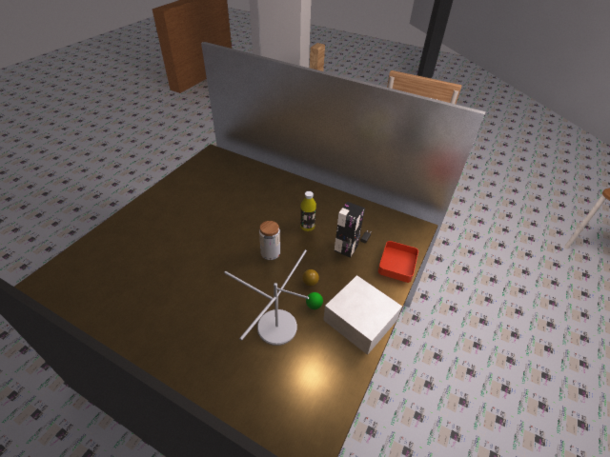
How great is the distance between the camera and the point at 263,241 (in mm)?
1361

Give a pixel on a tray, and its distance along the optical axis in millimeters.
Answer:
(398, 261), 1441 millimeters

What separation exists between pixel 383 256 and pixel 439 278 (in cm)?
95.8

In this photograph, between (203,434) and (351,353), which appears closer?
(203,434)

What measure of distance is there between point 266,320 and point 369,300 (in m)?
0.34

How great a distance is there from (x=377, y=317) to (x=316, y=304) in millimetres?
201

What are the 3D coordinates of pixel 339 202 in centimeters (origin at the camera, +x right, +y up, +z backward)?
(15.3, 11.5, -167.9)

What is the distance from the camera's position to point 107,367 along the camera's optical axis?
927mm

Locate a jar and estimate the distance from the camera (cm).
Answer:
[270,240], 134.9 cm

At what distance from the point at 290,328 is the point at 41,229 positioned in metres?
2.07

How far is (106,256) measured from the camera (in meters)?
1.42

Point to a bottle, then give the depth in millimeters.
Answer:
[308, 212], 1475 millimeters

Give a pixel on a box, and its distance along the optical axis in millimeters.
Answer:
[361, 313], 1176 millimeters

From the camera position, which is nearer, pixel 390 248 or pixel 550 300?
pixel 390 248

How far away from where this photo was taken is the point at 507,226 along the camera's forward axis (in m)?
2.59

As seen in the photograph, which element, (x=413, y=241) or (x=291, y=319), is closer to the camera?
(x=291, y=319)

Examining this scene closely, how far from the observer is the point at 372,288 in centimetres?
124.7

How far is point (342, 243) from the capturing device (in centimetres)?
142.0

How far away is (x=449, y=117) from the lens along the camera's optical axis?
1.36m

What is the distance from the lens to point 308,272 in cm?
132.0

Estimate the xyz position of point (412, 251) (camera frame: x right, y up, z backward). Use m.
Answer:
(0.410, -0.089, -1.465)
